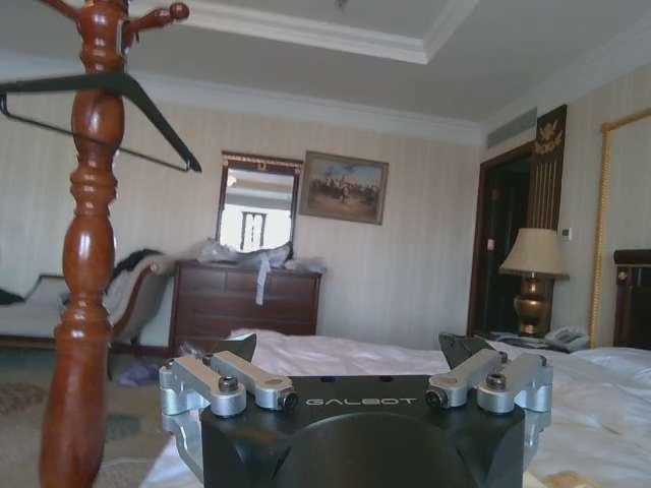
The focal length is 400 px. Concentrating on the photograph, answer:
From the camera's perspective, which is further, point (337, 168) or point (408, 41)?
point (337, 168)

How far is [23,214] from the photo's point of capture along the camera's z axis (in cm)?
346.8

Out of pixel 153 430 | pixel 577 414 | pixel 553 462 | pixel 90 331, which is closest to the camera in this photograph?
pixel 90 331

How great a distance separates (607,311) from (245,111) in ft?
10.698

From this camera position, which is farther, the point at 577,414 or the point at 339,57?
the point at 339,57

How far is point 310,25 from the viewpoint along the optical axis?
2801 mm

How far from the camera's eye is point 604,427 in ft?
3.394

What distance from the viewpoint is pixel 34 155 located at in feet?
11.452

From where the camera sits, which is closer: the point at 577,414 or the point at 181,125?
the point at 577,414

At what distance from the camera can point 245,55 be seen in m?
3.097

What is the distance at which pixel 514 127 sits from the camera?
3.515 metres

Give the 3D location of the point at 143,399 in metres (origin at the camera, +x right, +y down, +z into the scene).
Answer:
(-1.170, 0.955, 2.536)

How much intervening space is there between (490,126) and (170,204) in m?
3.129

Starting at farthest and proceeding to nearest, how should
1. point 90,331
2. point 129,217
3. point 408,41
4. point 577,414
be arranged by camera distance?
point 129,217, point 408,41, point 577,414, point 90,331

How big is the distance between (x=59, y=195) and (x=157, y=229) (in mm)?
886

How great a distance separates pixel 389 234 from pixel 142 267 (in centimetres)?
221.9

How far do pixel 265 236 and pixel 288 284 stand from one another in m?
0.637

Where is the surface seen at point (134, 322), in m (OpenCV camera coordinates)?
(-1.454, 0.554, 3.007)

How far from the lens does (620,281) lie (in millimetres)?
2211

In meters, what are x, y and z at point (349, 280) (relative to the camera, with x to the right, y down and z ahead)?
(0.210, 0.295, 3.864)

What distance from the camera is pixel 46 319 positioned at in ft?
9.327

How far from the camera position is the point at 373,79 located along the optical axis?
10.867 feet

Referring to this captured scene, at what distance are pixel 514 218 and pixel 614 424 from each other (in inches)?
125.60
